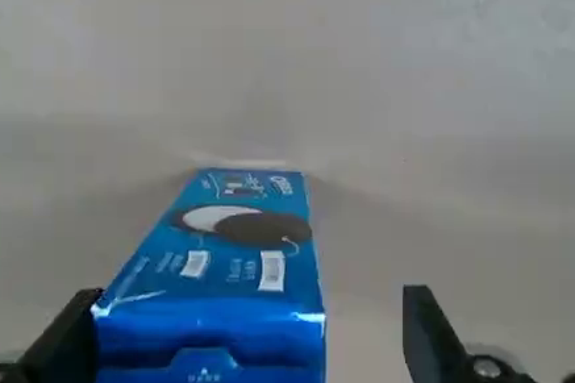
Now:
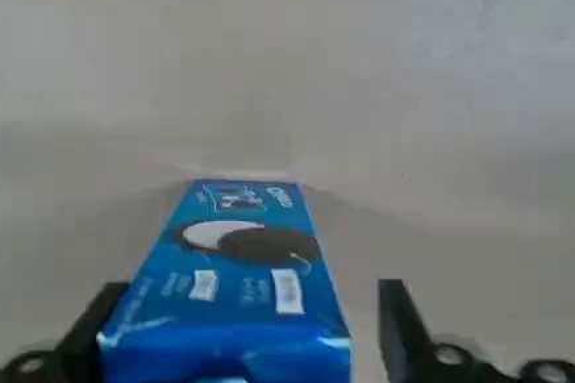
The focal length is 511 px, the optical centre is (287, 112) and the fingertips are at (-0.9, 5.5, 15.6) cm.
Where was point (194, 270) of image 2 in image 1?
[188, 250]
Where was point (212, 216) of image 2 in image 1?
[213, 202]
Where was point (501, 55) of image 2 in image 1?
[503, 51]
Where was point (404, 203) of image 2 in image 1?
[406, 193]
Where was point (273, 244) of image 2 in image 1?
[266, 228]
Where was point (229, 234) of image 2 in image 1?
[226, 219]
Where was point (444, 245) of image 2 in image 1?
[445, 235]
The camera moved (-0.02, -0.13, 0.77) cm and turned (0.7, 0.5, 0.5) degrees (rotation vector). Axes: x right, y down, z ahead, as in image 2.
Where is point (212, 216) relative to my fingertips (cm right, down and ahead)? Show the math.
In image 1: (213, 202)
Lens distortion: small
With the camera's turn undone = (213, 202) rotated by (-0.7, -0.5, -0.5) degrees = (209, 209)
Parallax in y = 209 − 216 = -7 px, too small to triangulate
Estimated depth ≈ 22.1 cm
Right of the camera = (x − centre x) × depth ÷ focal length = (212 − 287) × 22.1 ÷ 511 = -3.2 cm
Down from the camera = (y − centre y) × depth ÷ focal length = (216 − 112) × 22.1 ÷ 511 = 4.5 cm
From the fingertips = (right, down, depth) − fingertips = (-3.2, 4.5, 22.1) − (-0.9, 5.5, 15.6) = (-2.3, -1.0, 6.5) cm
Between the fingers? no
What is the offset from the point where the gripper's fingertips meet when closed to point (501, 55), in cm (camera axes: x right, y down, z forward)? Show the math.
In image 1: (503, 51)
Lens distortion: small
With the camera's turn undone = (503, 51) rotated by (-0.7, -0.5, -0.5) degrees = (497, 56)
Parallax in x = 497 − 501 = -4 px, too small to triangulate
Estimated depth ≈ 29.1 cm
Right of the camera = (x − centre x) × depth ÷ focal length = (501 − 287) × 29.1 ÷ 511 = 12.2 cm
Down from the camera = (y − centre y) × depth ÷ focal length = (55 − 112) × 29.1 ÷ 511 = -3.2 cm
From the fingertips = (right, down, depth) − fingertips = (12.2, -3.2, 29.1) − (-0.9, 5.5, 15.6) = (13.1, -8.7, 13.5) cm
Between the fingers? no
